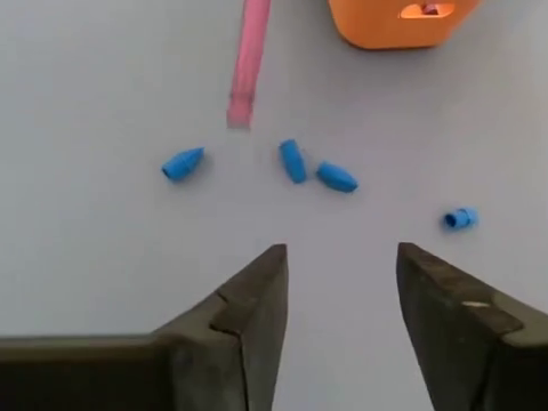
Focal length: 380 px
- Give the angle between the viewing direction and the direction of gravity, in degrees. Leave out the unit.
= 20
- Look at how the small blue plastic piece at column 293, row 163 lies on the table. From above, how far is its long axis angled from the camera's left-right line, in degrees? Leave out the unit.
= 68
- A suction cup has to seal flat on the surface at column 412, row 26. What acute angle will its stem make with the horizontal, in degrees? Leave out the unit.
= 9
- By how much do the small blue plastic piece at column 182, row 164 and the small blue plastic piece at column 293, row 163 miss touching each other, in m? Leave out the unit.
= 0.042
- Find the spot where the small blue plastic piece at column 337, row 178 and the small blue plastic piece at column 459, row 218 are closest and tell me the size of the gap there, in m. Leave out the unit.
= 0.056
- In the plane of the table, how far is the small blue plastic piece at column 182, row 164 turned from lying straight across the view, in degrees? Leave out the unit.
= 48
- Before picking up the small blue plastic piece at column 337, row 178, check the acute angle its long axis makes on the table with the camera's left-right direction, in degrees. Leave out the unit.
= 29
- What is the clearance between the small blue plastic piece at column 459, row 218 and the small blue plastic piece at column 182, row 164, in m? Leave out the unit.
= 0.144
